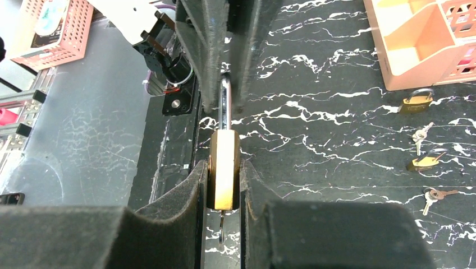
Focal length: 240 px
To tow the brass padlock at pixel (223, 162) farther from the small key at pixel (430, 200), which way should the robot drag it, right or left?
left
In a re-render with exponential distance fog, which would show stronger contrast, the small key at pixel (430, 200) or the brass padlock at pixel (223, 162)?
the brass padlock
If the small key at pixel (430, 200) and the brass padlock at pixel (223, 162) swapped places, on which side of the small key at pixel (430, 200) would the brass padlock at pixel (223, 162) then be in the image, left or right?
right
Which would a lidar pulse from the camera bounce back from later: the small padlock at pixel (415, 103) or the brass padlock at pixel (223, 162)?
the small padlock
